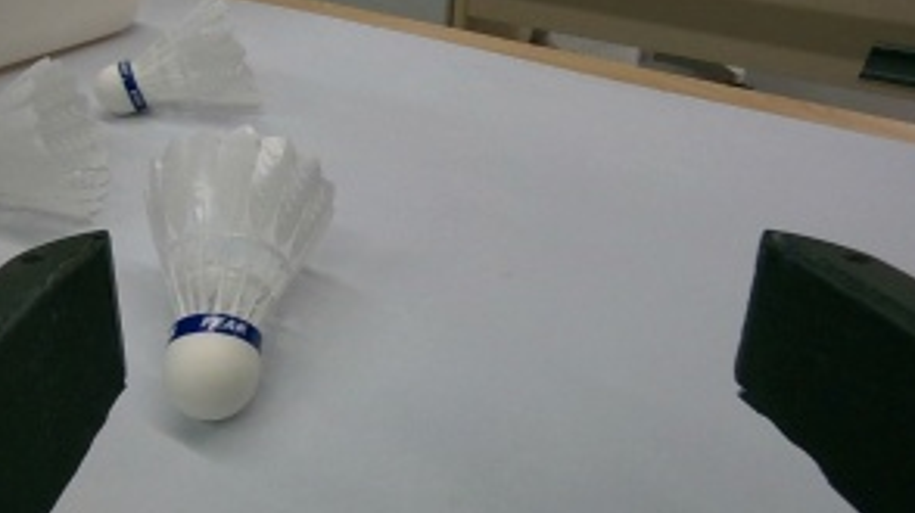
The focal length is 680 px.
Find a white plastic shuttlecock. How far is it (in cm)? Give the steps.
Pixel: (241, 197)
Endpoints: (233, 133), (258, 374)
Span in pixels = √((258 − 233)² + (374 − 133)²) = 242 px
Physical span ≈ 7.2 cm
Depth = focal length × physical span / span in pixels = 680 × 7.2 / 242 = 20.2 cm
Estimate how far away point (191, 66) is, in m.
0.331
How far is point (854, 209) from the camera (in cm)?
28.7
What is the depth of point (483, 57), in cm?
44.0
